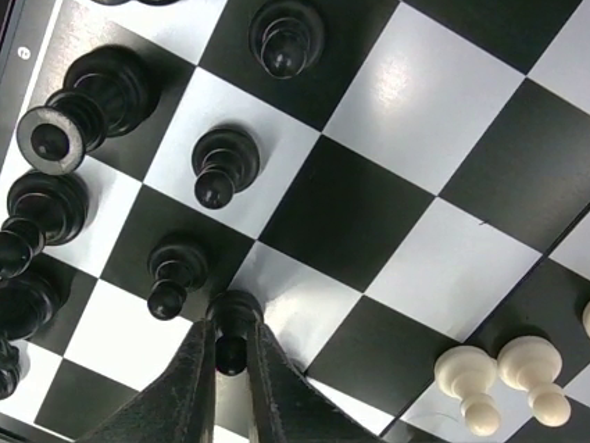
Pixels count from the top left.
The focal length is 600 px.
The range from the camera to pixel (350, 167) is 14.3 centimeters.
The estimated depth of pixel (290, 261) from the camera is 15.3 centimeters.
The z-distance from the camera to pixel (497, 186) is 14.5 centimeters.
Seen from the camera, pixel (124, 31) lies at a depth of 13.0 centimeters.
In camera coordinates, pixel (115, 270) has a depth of 15.5 centimeters.
